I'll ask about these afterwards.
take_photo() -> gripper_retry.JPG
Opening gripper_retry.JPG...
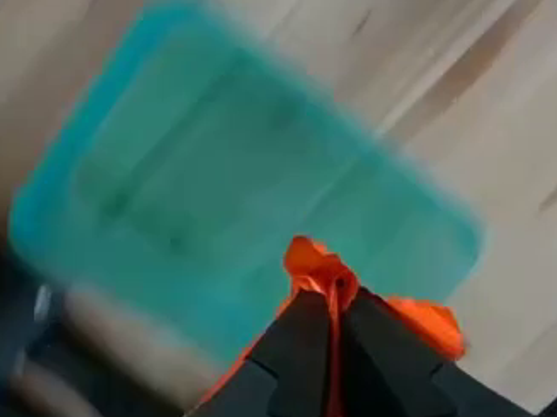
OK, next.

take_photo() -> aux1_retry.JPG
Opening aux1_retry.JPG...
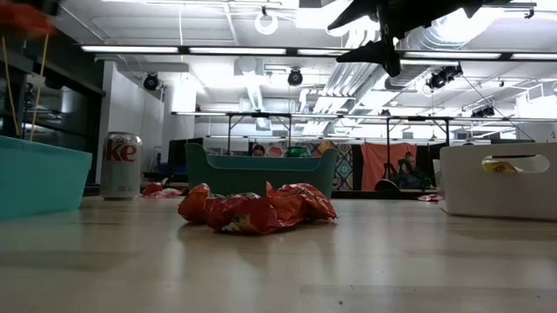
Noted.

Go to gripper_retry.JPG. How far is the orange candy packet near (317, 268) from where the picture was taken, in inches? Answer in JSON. {"value_in": 4.1}
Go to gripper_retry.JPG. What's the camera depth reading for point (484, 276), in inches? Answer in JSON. {"value_in": 13.4}
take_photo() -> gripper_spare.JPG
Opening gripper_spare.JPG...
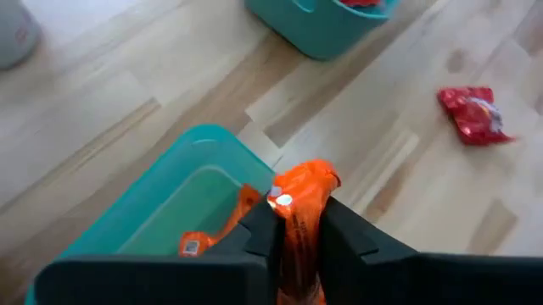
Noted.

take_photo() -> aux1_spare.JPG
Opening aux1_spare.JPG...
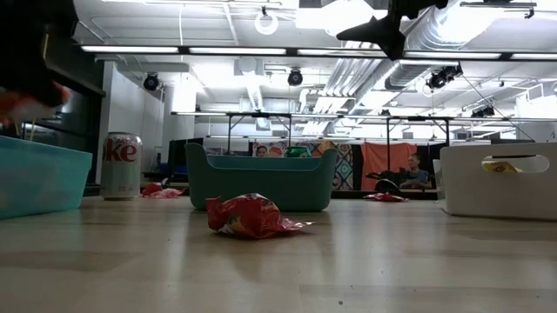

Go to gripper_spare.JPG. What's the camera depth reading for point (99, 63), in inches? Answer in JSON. {"value_in": 8.3}
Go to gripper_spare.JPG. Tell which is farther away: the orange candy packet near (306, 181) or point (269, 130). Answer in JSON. {"value": "point (269, 130)"}
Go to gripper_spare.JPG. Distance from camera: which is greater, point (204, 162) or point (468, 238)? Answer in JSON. {"value": "point (468, 238)"}
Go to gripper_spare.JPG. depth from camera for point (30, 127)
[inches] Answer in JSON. {"value_in": 7.5}
